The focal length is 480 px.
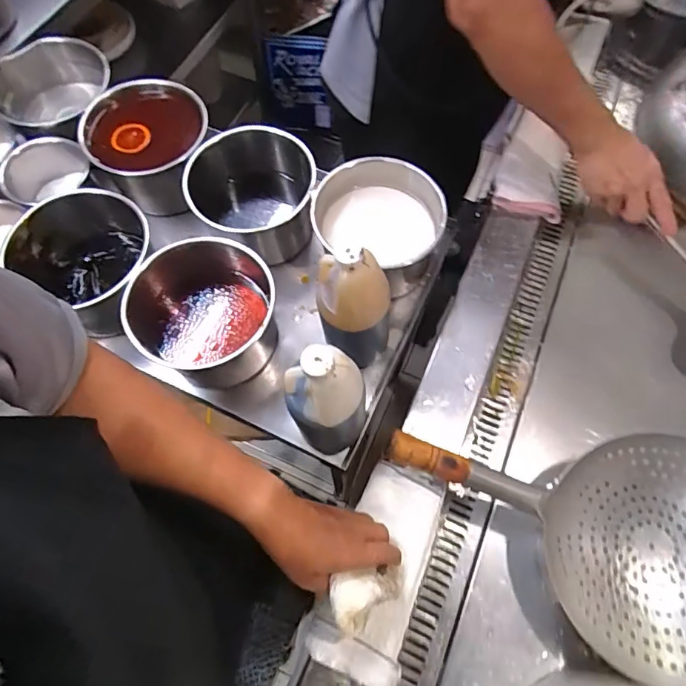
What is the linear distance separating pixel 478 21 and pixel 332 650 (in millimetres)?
664

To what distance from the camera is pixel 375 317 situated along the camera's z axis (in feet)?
1.75

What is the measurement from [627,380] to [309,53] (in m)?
1.26

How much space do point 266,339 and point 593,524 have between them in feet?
1.53

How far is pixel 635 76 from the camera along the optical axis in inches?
33.44

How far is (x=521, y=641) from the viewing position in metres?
0.58

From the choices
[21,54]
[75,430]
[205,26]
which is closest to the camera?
[75,430]

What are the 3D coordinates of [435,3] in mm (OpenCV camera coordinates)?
(105, -382, 521)

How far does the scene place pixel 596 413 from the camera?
0.72 metres

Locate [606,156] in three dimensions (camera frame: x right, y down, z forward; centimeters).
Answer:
(33.3, -23.6, 58.8)

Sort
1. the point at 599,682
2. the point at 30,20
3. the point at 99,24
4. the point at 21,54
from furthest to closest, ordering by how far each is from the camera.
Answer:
the point at 99,24 > the point at 30,20 > the point at 21,54 > the point at 599,682

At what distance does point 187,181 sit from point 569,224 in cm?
60.3

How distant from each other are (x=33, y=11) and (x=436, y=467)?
110.3 cm

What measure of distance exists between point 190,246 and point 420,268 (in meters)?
0.32

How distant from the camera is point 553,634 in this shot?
591 millimetres

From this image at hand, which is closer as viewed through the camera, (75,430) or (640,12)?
(75,430)

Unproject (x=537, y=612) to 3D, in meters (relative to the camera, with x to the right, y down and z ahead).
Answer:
(0.241, 0.331, 0.607)

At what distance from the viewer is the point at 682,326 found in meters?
0.71

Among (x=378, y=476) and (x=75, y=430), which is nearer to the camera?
(x=75, y=430)

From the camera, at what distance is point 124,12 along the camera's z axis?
1081 millimetres

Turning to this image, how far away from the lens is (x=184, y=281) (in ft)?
2.08

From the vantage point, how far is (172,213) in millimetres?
741

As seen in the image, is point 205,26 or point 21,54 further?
point 205,26
